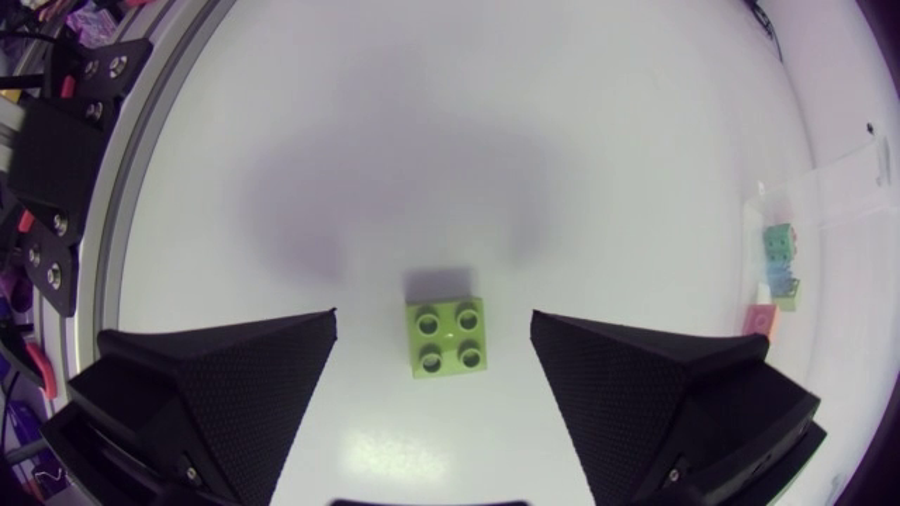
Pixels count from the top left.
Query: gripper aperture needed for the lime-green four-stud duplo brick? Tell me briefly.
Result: I'd say 3.1 centimeters.
